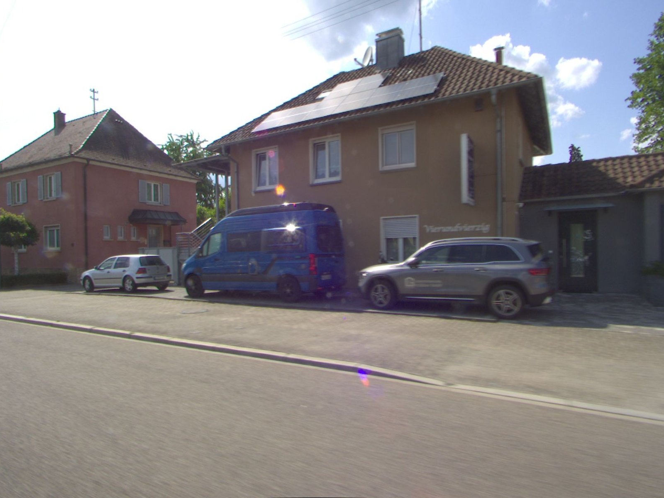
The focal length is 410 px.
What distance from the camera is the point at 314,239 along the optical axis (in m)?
11.4

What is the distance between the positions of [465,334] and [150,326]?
647cm

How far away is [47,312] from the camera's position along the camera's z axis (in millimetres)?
10665

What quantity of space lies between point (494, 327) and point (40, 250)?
26.3 meters

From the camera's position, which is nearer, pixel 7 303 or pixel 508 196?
pixel 508 196

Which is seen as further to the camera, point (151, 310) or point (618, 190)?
point (618, 190)

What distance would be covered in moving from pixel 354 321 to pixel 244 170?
9.59 metres

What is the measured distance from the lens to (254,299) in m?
12.5

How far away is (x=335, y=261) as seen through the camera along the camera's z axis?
1218cm

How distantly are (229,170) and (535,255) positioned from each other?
13744 millimetres

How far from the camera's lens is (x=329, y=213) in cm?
1223

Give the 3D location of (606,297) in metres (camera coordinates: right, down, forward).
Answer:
(7.36, 1.26, 11.24)

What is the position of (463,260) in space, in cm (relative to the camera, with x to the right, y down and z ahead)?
(297, 26, 939)

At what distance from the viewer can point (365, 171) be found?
13716 mm

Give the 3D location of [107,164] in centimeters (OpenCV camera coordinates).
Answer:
(-1327, -483, 2363)

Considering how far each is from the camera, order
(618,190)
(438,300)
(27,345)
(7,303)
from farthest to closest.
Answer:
(7,303), (618,190), (438,300), (27,345)

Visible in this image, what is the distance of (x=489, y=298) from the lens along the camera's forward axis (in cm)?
908

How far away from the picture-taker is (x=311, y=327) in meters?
8.30

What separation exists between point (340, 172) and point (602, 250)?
8.12 metres

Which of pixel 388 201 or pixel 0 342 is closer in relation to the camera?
pixel 0 342

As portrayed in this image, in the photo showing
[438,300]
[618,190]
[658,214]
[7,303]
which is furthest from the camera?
[7,303]

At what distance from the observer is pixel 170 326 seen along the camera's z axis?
8556 millimetres

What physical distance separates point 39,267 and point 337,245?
2130 cm
